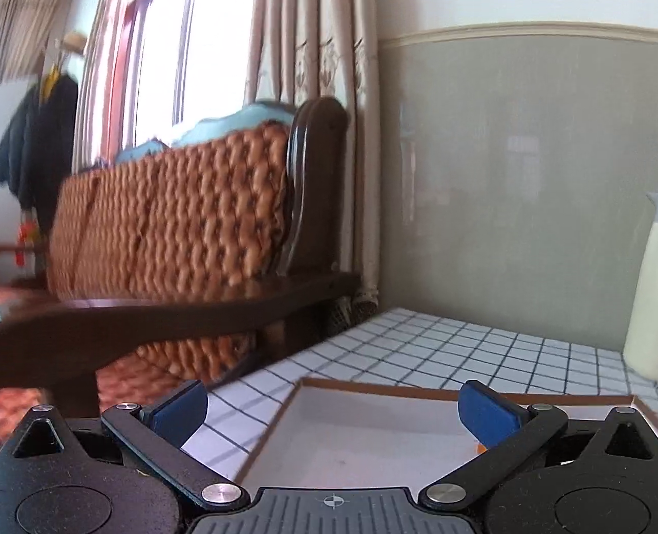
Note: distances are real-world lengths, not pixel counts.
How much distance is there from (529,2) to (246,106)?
2.129 ft

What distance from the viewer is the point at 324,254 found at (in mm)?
718

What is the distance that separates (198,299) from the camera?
0.442 m

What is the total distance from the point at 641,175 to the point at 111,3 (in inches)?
89.94

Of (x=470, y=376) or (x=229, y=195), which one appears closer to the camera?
(x=470, y=376)

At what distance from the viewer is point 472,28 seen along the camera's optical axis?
59.7 cm

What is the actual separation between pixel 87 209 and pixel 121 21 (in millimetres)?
1116

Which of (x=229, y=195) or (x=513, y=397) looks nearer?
(x=513, y=397)

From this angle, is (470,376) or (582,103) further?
(582,103)

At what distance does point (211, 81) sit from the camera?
1.207 meters

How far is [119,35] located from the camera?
58.82 inches

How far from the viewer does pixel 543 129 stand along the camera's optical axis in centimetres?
55.5

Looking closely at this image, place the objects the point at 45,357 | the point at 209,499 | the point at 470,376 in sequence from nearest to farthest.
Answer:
the point at 209,499 < the point at 45,357 < the point at 470,376

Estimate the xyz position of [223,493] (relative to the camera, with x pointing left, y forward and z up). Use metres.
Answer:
(0.019, 0.058, -0.040)

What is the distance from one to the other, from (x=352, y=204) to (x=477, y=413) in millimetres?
645

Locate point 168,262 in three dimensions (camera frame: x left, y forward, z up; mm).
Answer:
(364, 815, 15)

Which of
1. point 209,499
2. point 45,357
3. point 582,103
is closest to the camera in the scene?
point 209,499

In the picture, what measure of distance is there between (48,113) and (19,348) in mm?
2076

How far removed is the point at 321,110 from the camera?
660 millimetres

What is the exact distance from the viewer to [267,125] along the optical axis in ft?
2.363

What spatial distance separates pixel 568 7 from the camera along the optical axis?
1.584ft

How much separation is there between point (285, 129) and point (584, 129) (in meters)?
0.537

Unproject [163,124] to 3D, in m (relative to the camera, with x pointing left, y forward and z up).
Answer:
(0.687, 1.414, 0.603)
